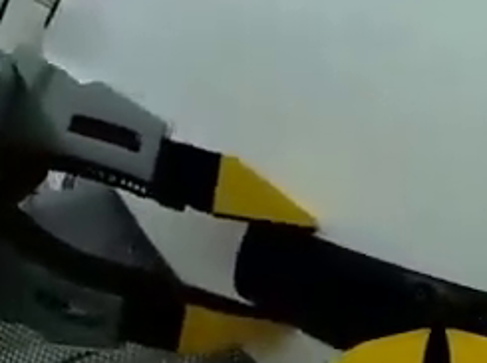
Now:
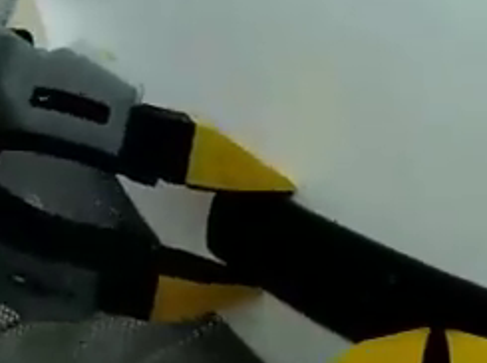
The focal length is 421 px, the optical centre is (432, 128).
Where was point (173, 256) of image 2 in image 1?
[201, 295]
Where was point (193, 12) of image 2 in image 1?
[210, 66]
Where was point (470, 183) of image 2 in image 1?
[484, 198]
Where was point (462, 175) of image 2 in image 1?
[476, 192]
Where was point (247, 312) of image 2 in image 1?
[275, 348]
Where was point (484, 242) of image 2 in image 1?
out of view
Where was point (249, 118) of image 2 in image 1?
[269, 159]
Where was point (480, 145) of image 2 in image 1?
out of view
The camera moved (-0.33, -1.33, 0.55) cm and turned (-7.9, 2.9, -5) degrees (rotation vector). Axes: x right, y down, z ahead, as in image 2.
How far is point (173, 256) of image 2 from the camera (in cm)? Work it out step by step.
Match in image 1: (201, 295)
Lens distortion: too large to triangulate
Depth by eye ≈ 13.9 cm
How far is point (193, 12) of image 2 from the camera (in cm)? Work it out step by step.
Match in image 1: (210, 66)
Lens distortion: too large to triangulate
Depth by eye ≈ 20.1 cm
